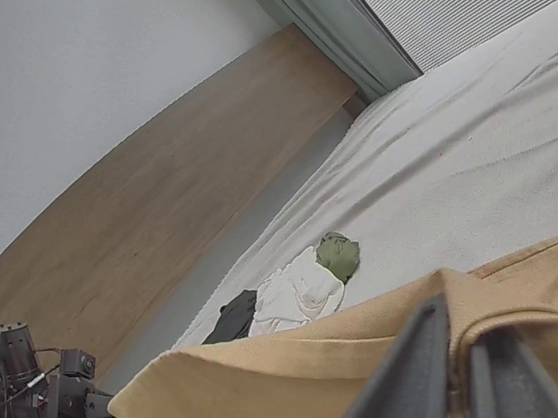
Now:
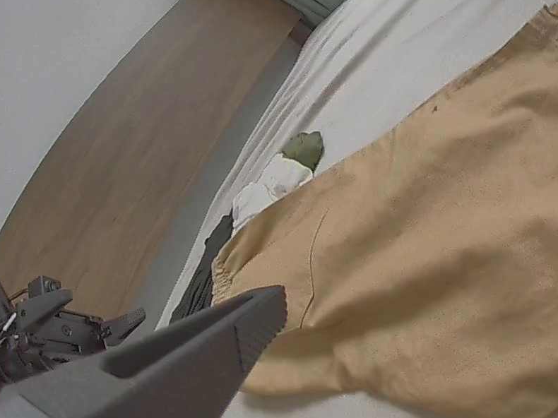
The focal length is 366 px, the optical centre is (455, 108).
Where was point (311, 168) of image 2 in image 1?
[343, 283]
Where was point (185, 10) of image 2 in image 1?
[248, 63]
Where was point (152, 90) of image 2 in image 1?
[200, 137]
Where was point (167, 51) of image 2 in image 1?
[222, 101]
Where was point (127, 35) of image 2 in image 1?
[187, 76]
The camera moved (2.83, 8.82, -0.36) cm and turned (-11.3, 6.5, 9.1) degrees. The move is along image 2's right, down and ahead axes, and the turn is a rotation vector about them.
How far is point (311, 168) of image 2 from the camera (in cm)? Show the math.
In image 1: (343, 283)
Lens distortion: too large to triangulate
Estimated depth ≈ 51.5 cm
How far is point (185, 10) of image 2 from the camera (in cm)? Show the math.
In image 1: (248, 63)
Lens distortion: too large to triangulate
Estimated depth ≈ 107.0 cm
